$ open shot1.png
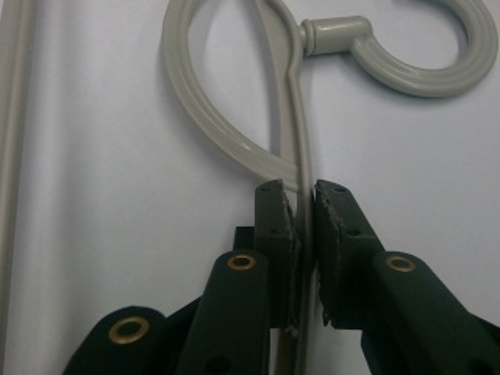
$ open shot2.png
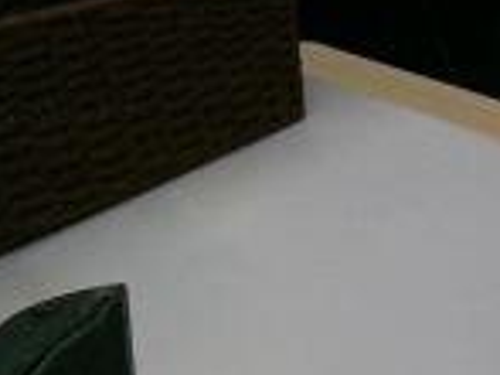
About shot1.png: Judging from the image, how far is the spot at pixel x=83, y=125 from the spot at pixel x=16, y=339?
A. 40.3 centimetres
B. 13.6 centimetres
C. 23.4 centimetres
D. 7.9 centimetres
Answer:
D
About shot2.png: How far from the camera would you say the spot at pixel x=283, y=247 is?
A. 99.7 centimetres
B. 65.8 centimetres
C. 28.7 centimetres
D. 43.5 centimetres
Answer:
D
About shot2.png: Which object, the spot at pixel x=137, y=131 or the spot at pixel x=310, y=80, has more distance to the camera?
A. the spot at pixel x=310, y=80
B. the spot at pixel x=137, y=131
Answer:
A
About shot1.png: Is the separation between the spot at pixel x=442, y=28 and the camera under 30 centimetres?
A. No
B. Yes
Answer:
B
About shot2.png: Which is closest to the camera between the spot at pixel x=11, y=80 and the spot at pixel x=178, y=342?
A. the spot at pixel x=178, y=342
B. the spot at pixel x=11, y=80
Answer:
A
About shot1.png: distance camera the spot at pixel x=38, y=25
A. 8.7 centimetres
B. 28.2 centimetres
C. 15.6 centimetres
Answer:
C
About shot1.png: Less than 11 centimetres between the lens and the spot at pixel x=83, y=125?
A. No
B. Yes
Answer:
A
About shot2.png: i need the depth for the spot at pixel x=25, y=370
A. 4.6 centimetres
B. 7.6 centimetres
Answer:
B
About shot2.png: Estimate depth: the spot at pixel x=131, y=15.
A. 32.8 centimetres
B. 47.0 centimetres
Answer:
B
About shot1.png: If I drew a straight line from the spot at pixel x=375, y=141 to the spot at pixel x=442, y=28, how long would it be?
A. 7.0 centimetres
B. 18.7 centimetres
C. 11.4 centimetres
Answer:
A
